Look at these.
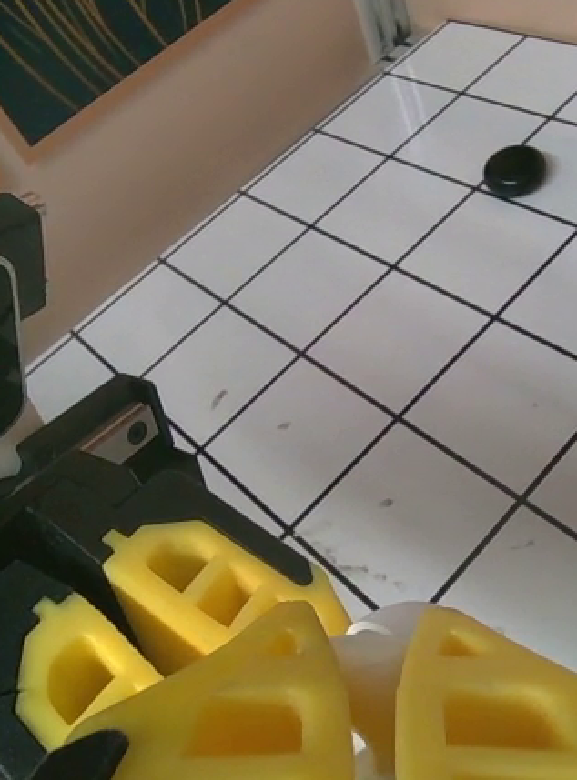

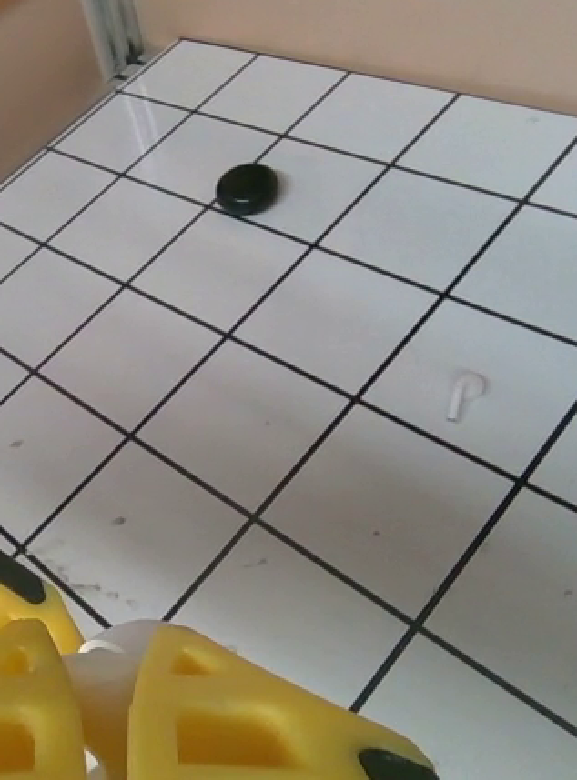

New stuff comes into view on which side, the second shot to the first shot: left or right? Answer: left
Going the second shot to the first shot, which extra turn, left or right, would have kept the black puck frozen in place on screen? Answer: right
